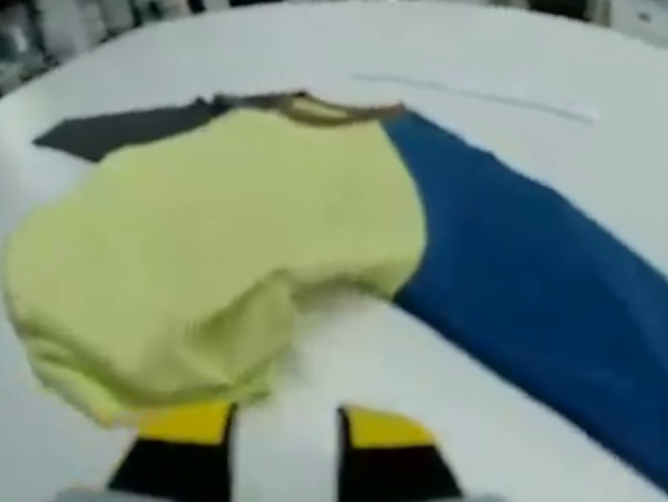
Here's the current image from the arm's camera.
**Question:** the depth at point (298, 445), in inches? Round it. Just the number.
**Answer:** 6

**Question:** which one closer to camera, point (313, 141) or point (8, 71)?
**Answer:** point (313, 141)

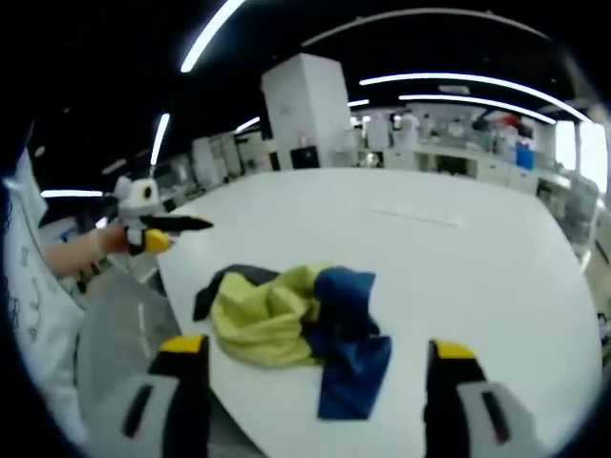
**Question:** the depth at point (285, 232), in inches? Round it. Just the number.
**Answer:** 22

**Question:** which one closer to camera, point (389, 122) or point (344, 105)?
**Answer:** point (389, 122)

